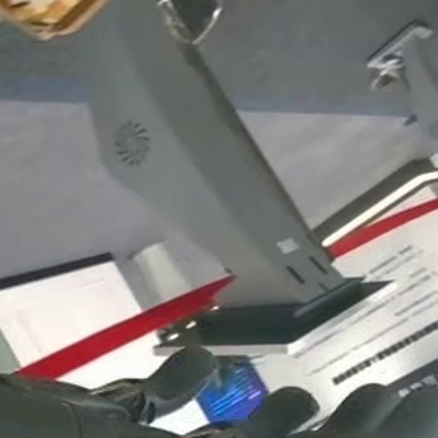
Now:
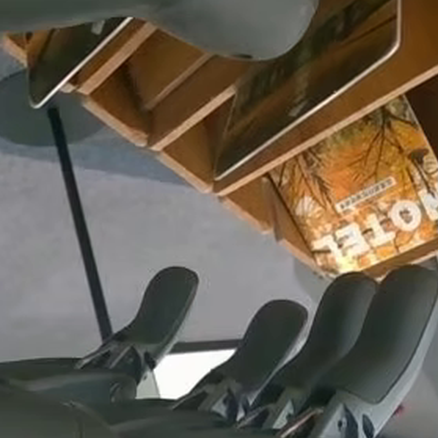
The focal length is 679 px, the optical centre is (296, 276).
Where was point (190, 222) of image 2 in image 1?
out of view
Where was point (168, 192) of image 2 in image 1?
out of view
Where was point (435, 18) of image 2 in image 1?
out of view
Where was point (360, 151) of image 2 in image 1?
out of view
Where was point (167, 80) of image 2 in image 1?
out of view
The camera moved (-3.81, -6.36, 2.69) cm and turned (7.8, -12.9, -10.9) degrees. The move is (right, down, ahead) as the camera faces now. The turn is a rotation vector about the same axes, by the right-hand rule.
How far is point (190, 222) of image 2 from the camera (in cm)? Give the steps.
Same point in image 1: out of view, so can't triangulate
Depth ~ 209.9 cm
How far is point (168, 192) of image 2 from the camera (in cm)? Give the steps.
Same point in image 1: out of view, so can't triangulate
Depth ~ 189.4 cm
